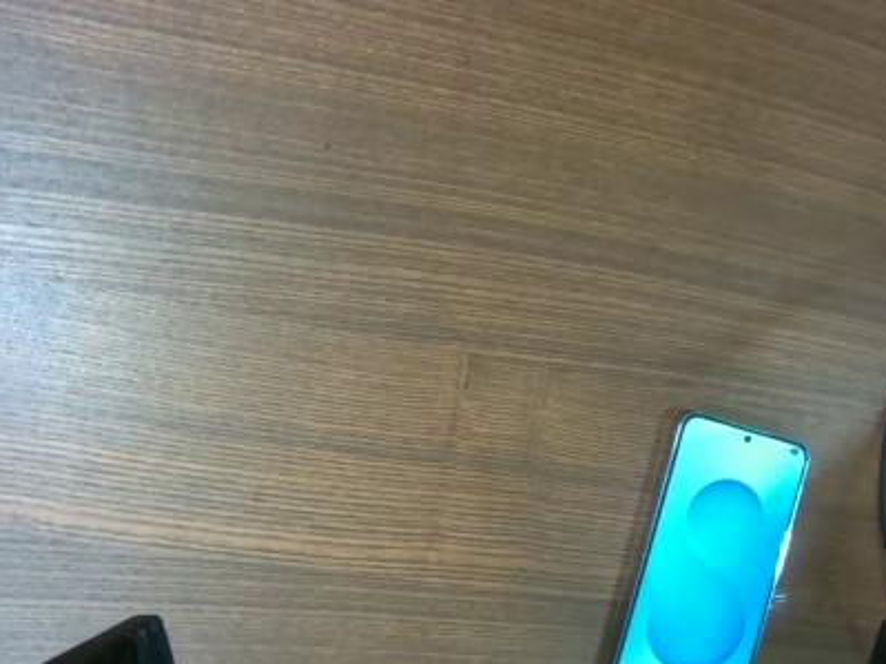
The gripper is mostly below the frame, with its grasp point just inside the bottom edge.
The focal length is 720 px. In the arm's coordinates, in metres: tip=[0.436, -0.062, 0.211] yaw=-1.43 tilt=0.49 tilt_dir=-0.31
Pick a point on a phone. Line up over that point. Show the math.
Phone: at (732, 490)
Going straight down, the gripper lands at: (407, 468)
Offset right in the image ≈ 0.152 m
Offset up in the image ≈ -0.011 m
Image right, in the arm's axes = (cos(yaw), sin(yaw)) = (cos(-1.43), sin(-1.43)) = (0.140, -0.990)
Image up, in the arm's axes = (-sin(yaw), cos(yaw)) = (0.990, 0.140)
Move = offset right · image right + offset up · image up = 0.152 · (0.140, -0.990) + (-0.011) · (0.990, 0.140) = (0.010, -0.152) m
New position = tip + move = (0.436, -0.062) + (0.010, -0.152) = (0.446, -0.214) m
Length of the move = √(0.010² + (-0.152)²) = 0.152 m
Already lined up (within 0.02 m)? 0.152 ≥ 0.02, so no
